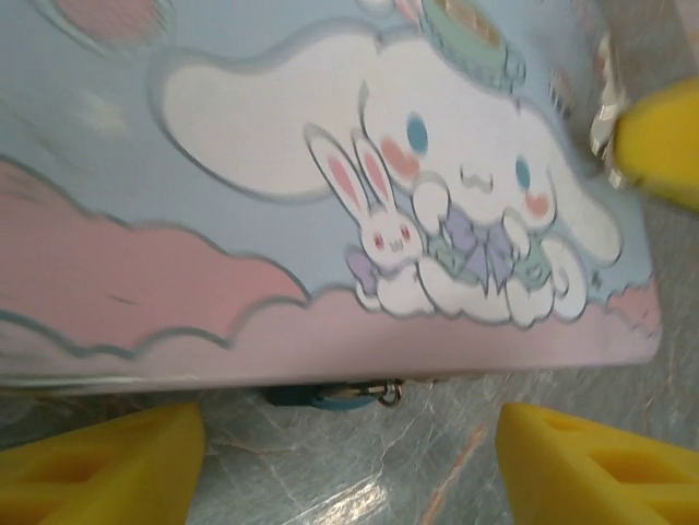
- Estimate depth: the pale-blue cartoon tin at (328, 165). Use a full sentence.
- From where the picture was taken, the pale-blue cartoon tin at (328, 165) is about 7.0 cm away.
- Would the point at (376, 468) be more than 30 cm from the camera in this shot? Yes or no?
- no
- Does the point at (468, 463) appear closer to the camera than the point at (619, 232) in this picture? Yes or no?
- no
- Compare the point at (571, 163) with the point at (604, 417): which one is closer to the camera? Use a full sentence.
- Between the point at (571, 163) and the point at (604, 417), the one that comes first in depth is the point at (571, 163).
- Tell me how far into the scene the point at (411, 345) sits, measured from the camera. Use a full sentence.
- In camera coordinates, the point at (411, 345) has a depth of 7.3 cm.
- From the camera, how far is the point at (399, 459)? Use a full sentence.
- The camera sees the point at (399, 459) at a depth of 15.7 cm.
